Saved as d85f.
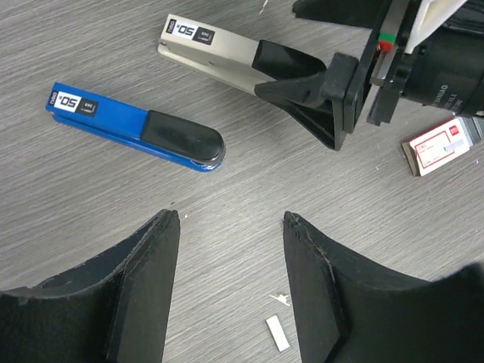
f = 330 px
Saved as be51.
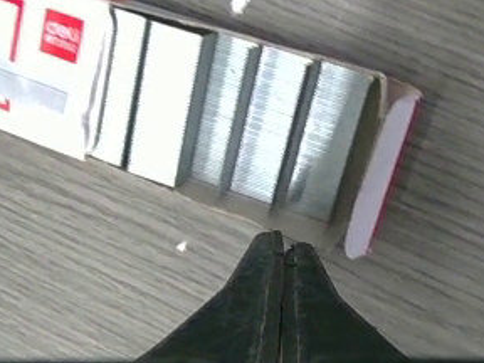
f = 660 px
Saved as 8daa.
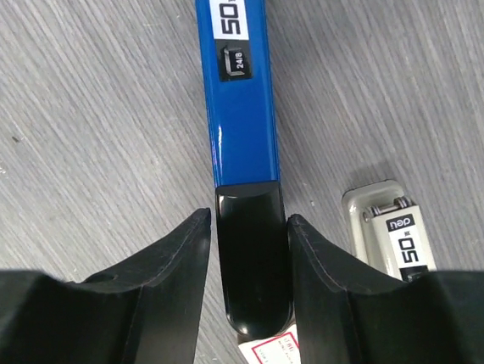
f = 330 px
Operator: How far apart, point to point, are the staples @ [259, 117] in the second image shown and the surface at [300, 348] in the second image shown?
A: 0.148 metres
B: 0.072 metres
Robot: B: 0.072 metres
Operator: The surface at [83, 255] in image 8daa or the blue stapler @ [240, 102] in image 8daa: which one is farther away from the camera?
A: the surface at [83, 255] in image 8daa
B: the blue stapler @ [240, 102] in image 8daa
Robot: A: the surface at [83, 255] in image 8daa
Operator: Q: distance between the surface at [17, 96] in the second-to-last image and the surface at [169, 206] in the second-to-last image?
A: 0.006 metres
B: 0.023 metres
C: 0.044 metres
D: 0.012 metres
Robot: C: 0.044 metres
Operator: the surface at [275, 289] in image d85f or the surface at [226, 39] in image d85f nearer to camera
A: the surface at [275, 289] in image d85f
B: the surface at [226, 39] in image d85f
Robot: B: the surface at [226, 39] in image d85f
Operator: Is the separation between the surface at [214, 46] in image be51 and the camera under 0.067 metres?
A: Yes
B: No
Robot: B: No
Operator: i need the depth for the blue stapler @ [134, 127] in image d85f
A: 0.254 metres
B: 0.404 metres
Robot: A: 0.254 metres
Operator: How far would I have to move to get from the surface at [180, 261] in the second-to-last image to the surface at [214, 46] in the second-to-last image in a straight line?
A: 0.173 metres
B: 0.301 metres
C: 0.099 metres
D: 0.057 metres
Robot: D: 0.057 metres
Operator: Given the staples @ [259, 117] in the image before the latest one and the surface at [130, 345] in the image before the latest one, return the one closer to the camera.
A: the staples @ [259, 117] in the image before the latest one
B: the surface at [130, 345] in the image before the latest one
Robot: A: the staples @ [259, 117] in the image before the latest one
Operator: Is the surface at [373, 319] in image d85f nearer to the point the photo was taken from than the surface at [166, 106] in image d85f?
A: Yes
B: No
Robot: A: Yes
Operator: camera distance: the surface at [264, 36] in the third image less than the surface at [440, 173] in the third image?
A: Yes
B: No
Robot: A: Yes
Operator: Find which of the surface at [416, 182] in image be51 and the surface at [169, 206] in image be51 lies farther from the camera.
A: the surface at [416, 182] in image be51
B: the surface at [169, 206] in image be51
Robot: B: the surface at [169, 206] in image be51
